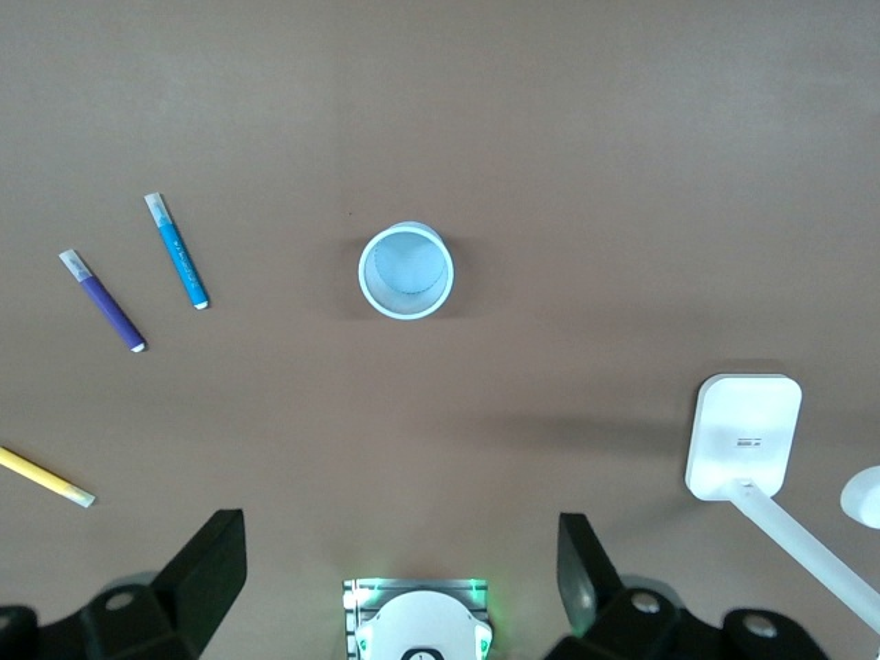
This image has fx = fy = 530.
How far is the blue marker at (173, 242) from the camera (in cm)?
56.4
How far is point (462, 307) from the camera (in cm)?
61.7
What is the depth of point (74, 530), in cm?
69.4
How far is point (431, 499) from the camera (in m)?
0.689
